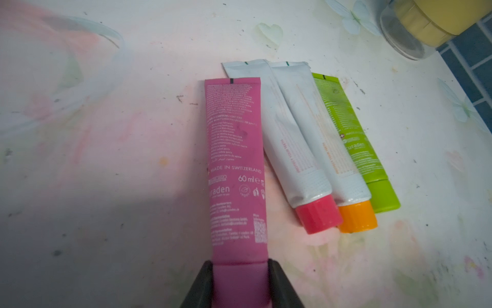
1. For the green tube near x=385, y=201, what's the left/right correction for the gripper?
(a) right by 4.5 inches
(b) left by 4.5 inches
a
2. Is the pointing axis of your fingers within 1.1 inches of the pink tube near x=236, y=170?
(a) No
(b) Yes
a
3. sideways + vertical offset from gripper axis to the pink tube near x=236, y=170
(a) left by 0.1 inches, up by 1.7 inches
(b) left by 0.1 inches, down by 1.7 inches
a
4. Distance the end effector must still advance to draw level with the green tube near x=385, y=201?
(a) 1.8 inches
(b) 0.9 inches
a
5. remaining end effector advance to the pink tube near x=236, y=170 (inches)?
0.7 inches
